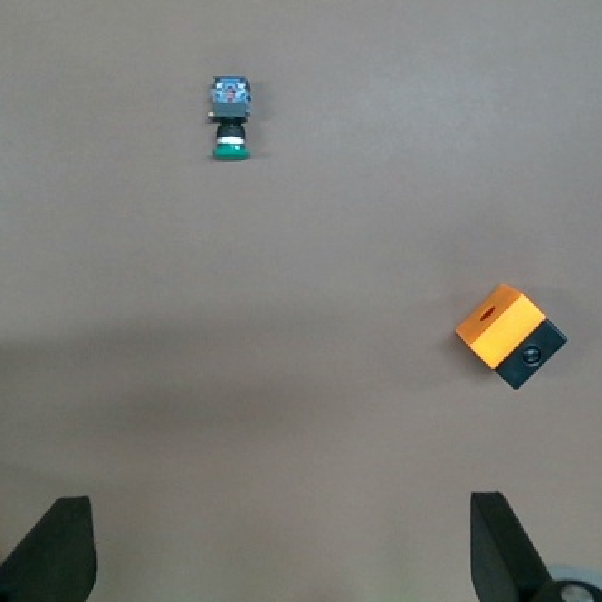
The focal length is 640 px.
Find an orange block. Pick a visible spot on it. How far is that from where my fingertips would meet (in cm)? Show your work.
Where the fingertips would meet: pixel (282, 505), depth ≈ 16.4 cm
Orange block: pixel (498, 326), depth ≈ 61.0 cm
Forward = object depth - fingertip depth = 61.0 - 16.4 = 44.6 cm
Right of the fingertips ≈ 17.6 cm
Down from the fingertips ≈ -0.8 cm
Straight-line distance = √(forward² + right² + down²) = √(44.6² + 17.6² + (-0.8)²) = 48.0 cm
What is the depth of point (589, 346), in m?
0.69
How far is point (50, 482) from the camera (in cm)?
71.1
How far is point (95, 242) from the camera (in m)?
0.68
